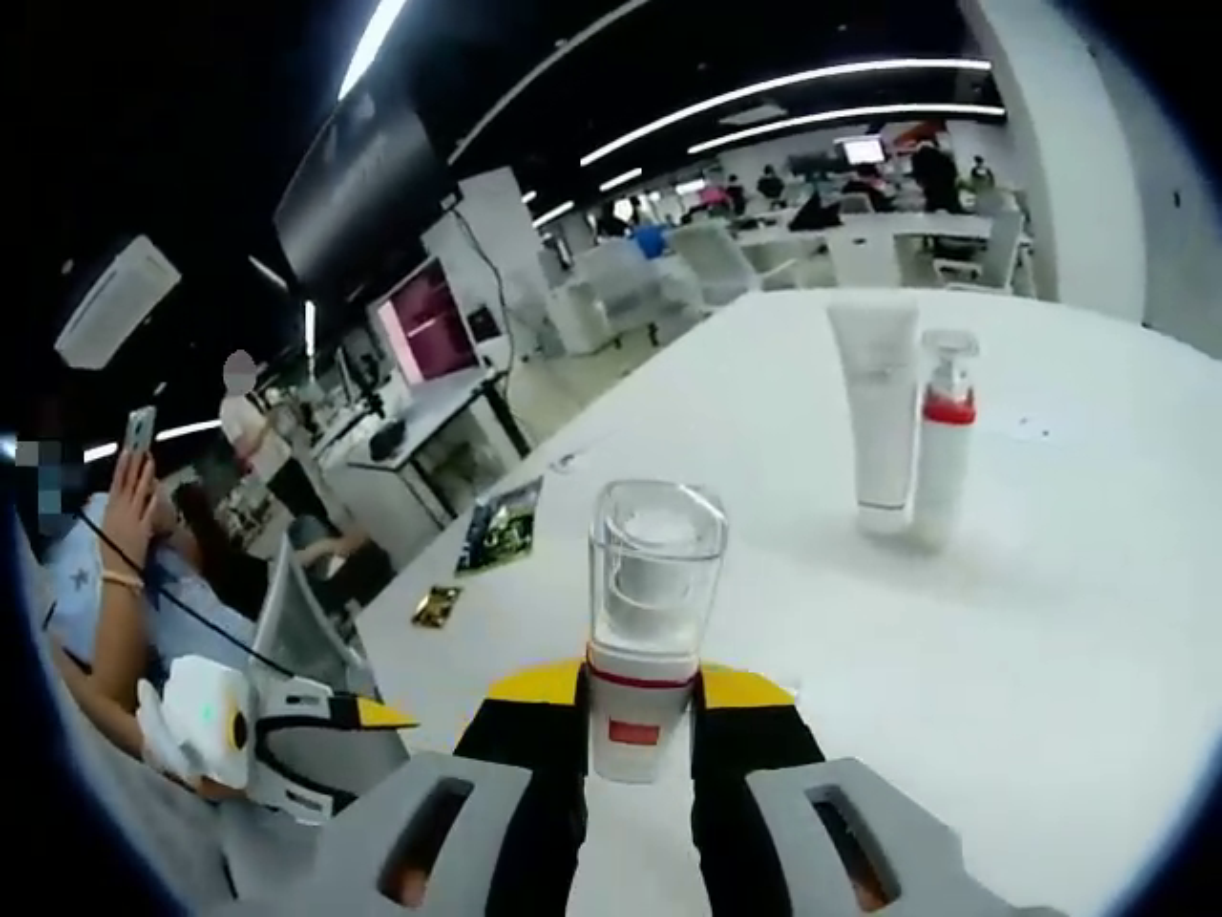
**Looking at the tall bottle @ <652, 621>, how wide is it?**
27 mm.

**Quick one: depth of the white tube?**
226 mm.

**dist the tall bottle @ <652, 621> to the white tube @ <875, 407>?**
221 mm.

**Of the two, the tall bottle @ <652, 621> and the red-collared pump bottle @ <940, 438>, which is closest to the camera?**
The tall bottle.

